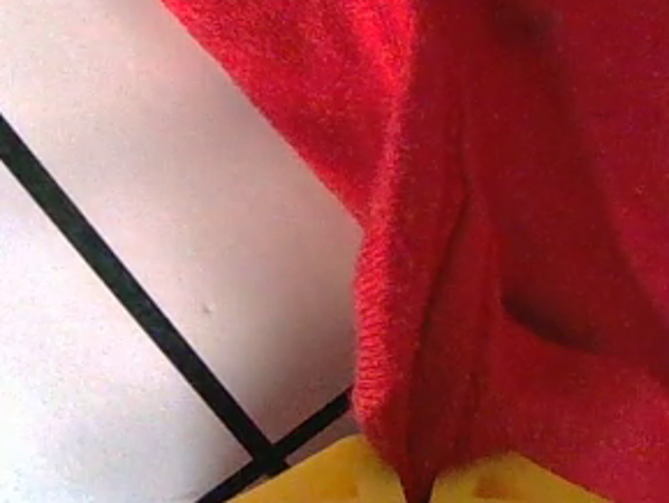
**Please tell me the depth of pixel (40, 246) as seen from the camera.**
Around 0.137 meters.

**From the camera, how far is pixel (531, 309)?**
Around 0.161 meters.

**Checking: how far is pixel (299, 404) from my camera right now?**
Around 0.162 meters.

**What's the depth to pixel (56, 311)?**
Around 0.141 meters.

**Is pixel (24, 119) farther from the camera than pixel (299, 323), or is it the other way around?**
Pixel (299, 323).

